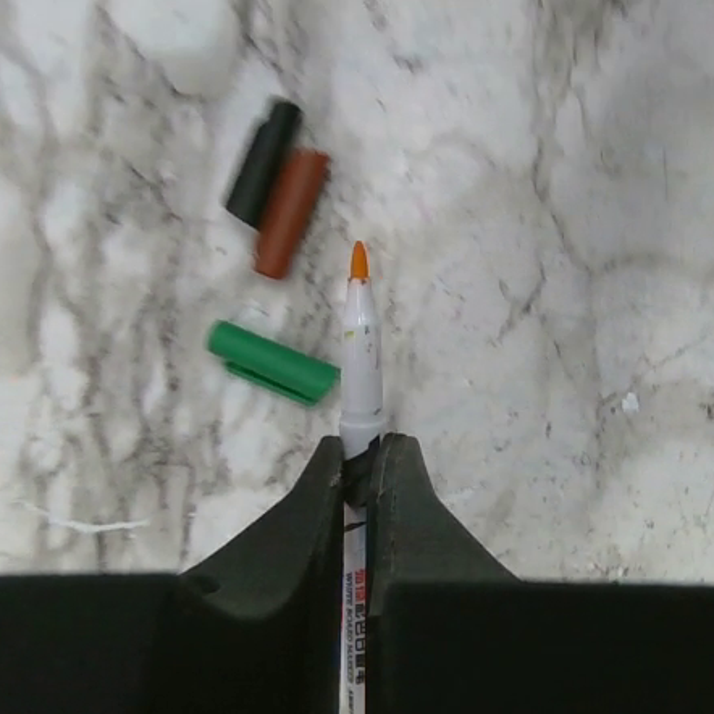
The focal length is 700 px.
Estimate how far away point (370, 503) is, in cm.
10.7
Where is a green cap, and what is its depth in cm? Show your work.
Pixel: (265, 364)
Opposite edges: (208, 339), (328, 389)
Apparent size = √((328 − 208)² + (389 − 339)²) = 130 px
Physical size ≈ 4.0 cm
Depth = focal length × physical size ÷ apparent size = 700 × 4.0 ÷ 130 = 21.5 cm
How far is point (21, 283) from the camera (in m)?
0.227
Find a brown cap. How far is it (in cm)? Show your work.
Pixel: (298, 186)
Opposite edges: (263, 275), (312, 150)
Apparent size = √((312 − 263)² + (275 − 150)²) = 134 px
Physical size ≈ 4.2 cm
Depth = focal length × physical size ÷ apparent size = 700 × 4.2 ÷ 134 = 21.9 cm
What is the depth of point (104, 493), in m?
0.221
